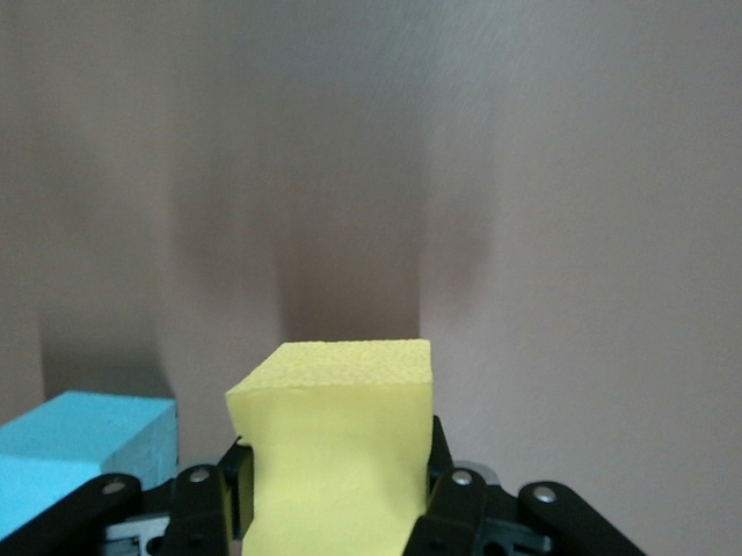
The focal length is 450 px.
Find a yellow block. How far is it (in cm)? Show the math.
Location: (333, 416)
Edge pixels: (253, 447), (429, 447)
Span in pixels = 429 − 253 = 176 px
Physical span ≈ 4.9 cm
Depth = focal length × physical span ÷ span in pixels = 450 × 4.9 ÷ 176 = 12.5 cm
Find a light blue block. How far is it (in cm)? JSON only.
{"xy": [84, 434], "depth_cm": 18.7}
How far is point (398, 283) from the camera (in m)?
0.210
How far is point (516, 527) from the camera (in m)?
0.103
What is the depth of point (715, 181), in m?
0.196
